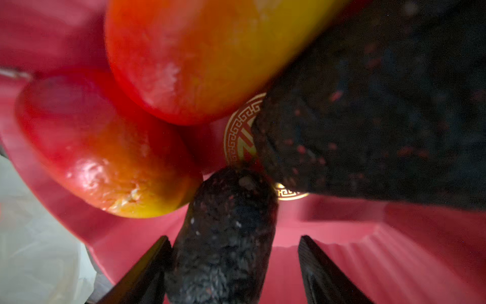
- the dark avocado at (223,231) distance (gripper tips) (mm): 36
